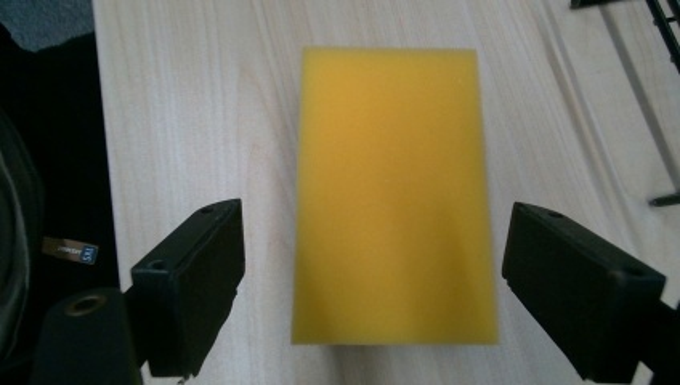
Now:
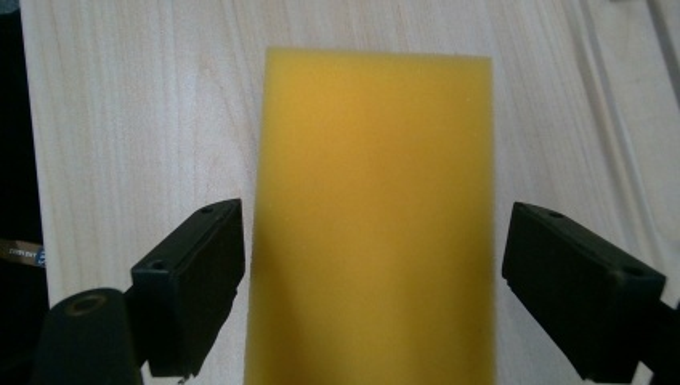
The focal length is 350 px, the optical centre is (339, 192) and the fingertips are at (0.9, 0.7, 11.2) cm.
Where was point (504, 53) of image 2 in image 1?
[487, 53]
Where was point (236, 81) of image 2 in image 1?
[270, 81]
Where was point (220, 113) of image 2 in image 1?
[258, 110]
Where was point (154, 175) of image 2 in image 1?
[205, 166]
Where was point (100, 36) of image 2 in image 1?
[159, 50]
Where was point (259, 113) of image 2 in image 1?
[291, 109]
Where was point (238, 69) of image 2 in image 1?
[271, 72]
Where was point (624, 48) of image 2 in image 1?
[585, 47]
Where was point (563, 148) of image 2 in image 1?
[542, 127]
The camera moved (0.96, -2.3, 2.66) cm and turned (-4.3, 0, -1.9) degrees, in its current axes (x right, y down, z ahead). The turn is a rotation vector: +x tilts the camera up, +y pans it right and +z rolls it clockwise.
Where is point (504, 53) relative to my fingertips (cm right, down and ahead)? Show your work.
Same point in image 1: (487, 53)
Lens distortion: small
Without the rotation = (487, 53) rotated by (4.3, 0, 1.9) degrees = (497, 27)
Parallax in y = 27 - 53 = -26 px
Pixels from centre = 27 - 192 = -165 px
Depth = (focal length * move down - pixels from centre * move ahead) / parallax = (350 * (-2.3) - (-165) * 2.66) / (-26) = (-805 - (-438.9)) / (-26) = -366.1 / (-26) = 14.1 cm
Right of the camera = (x - centre x) * depth / focal length = (504 - 339) * 14.1 / 350 = 6.6 cm
Down from the camera = (y - centre y) * depth / focal length = (53 - 192) * 14.1 / 350 = -5.6 cm
Offset = (right, down, depth) - fingertips = (6.6, -5.6, 14.1) - (0.9, 0.7, 11.2) = (5.7, -6.3, 2.9) cm
Is that point where the fingertips would close? no
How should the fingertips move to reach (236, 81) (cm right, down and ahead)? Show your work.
Same point in image 1: (270, 81)
Lens distortion: small
Without the rotation = (270, 81) rotated by (4.3, 0, 1.9) degrees = (272, 49)
Parallax in x = 272 - 236 = 36 px
Pixels from centre = 272 - 339 = -67 px
Depth = (focal length * move right - pixels from centre * move ahead) / parallax = (350 * 0.96 - (-67) * 2.66) / 36 = (336 - (-178.22)) / 36 = 514.22 / 36 = 14.3 cm
Right of the camera = (x - centre x) * depth / focal length = (236 - 339) * 14.3 / 350 = -4.2 cm
Down from the camera = (y - centre y) * depth / focal length = (81 - 192) * 14.3 / 350 = -4.5 cm
Offset = (right, down, depth) - fingertips = (-4.2, -4.5, 14.3) - (0.9, 0.7, 11.2) = (-5.1, -5.2, 3.1) cm
Is that point where the fingertips would close? no
